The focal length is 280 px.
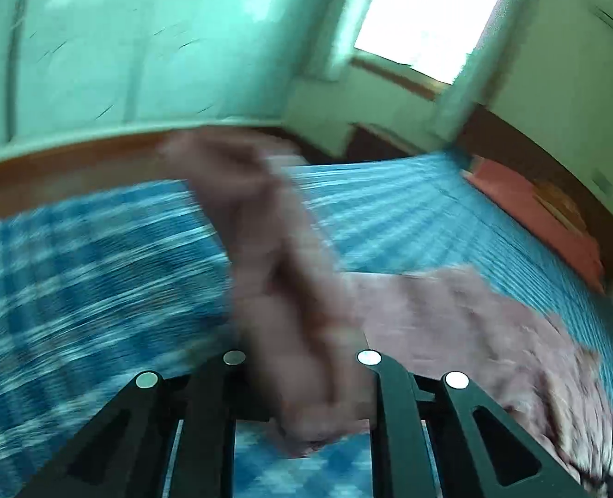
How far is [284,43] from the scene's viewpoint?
5.309 ft

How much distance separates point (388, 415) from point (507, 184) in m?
1.647

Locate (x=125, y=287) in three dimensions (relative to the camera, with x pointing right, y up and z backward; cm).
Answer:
(-13.6, -3.0, -18.4)

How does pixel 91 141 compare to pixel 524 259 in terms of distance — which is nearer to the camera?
pixel 524 259

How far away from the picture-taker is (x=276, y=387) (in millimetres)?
70

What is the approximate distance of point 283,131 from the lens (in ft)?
7.631

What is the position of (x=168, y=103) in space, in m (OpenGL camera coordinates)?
(-0.827, 0.861, -1.405)

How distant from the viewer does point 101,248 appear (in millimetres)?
198

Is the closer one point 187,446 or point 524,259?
point 187,446

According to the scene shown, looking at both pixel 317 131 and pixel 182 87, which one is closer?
pixel 182 87

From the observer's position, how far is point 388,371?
76 millimetres

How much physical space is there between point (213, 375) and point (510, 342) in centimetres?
33.0

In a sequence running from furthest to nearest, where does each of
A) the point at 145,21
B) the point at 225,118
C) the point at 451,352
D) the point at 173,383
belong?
the point at 225,118, the point at 145,21, the point at 451,352, the point at 173,383

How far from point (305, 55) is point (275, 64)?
29.4 centimetres

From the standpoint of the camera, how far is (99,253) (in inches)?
7.62

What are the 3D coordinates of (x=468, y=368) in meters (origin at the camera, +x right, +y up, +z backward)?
(0.156, -0.117, -0.227)

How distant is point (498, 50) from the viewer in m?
1.207

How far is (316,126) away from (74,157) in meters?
1.844

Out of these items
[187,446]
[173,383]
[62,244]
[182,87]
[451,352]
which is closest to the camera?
[187,446]

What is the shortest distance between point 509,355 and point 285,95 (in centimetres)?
225.8

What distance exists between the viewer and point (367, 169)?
62.1 cm

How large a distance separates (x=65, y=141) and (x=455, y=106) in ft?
7.848

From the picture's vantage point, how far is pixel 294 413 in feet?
0.215
